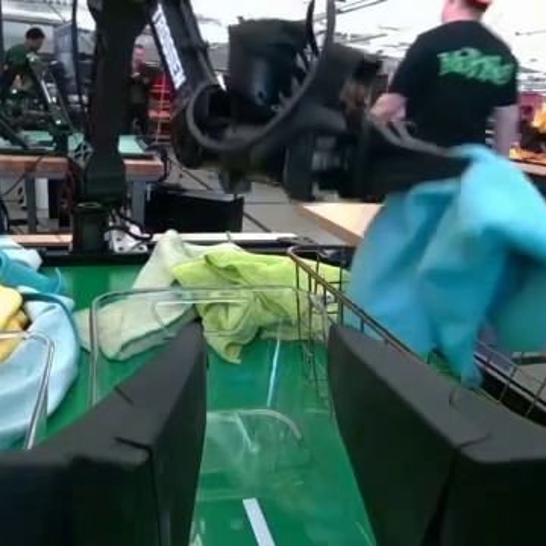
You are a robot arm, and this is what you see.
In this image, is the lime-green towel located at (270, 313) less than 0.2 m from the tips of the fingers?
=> No
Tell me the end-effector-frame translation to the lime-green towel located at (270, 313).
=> 0.049 m to the right, 0.177 m down, 0.400 m forward
